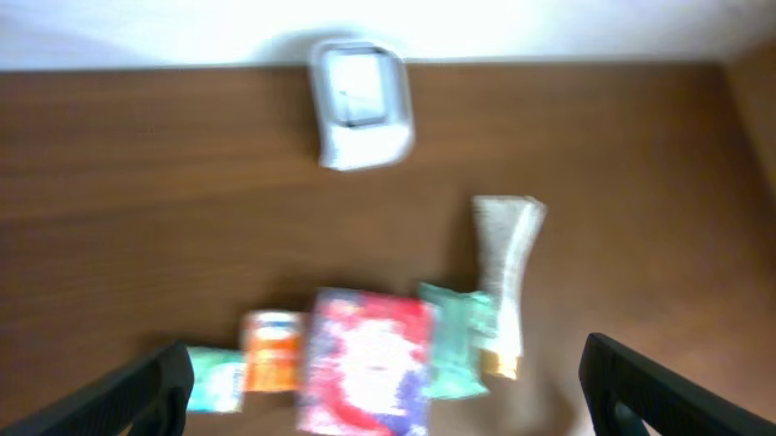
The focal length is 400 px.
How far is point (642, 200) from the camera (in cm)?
63.7
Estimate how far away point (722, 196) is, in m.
0.707
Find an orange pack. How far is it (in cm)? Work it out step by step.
Position in the image: (273, 326)
Endpoints: (272, 311), (272, 391)
Size in the image = 391 - 311 = 80 px
Real size ≈ 7.6 cm
Distance from the camera = focal length · real size / size in the image = 400 · 7.6 / 80 = 38.0 cm
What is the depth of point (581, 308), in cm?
54.9
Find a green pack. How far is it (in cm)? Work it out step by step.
Position in the image: (464, 309)
Endpoints: (455, 292), (464, 398)
Size in the image = √((464 - 455)² + (398 - 292)²) = 106 px
Real size ≈ 11.6 cm
Distance from the camera = focal length · real size / size in the image = 400 · 11.6 / 106 = 43.8 cm
